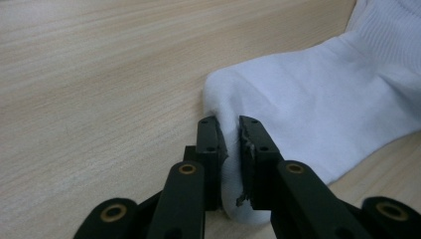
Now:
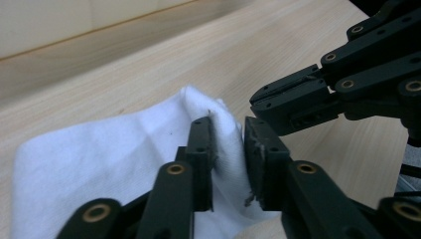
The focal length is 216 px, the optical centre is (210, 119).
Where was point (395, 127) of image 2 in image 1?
out of view
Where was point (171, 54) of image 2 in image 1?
out of view
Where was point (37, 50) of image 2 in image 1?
out of view
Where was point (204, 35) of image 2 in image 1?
out of view
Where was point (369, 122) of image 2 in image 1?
out of view
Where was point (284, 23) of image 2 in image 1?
out of view
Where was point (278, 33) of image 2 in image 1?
out of view
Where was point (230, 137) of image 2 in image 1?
moved
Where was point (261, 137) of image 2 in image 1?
on the gripper
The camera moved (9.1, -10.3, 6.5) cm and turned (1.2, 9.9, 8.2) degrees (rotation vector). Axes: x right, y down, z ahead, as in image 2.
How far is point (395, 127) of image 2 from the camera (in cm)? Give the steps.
Match in image 1: out of view, so can't triangulate
Depth: about 23.1 cm
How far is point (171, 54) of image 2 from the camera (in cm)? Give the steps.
Match in image 1: out of view, so can't triangulate
Depth: about 17.5 cm
